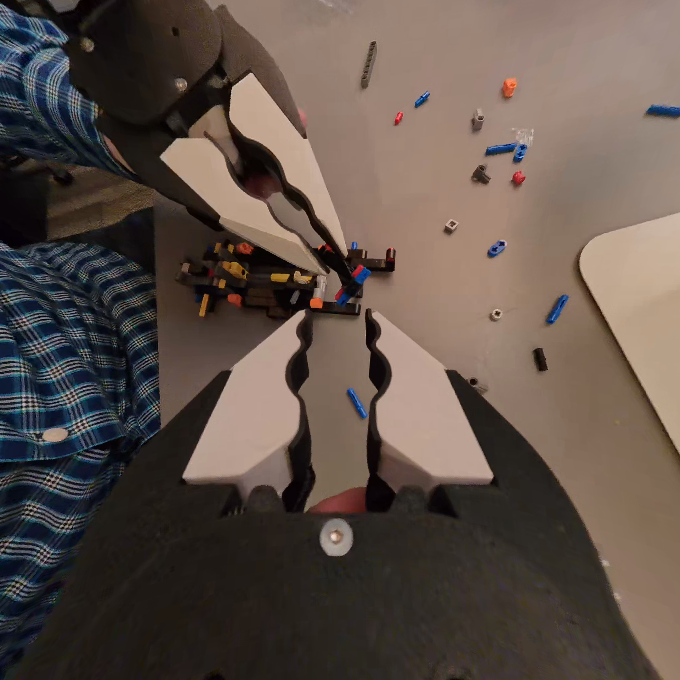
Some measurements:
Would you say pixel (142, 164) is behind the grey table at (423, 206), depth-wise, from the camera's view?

no

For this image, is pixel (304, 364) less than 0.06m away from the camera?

no

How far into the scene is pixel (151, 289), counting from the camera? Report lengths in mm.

293mm

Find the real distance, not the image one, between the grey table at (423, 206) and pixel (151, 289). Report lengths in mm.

279mm

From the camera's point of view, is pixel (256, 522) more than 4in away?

no

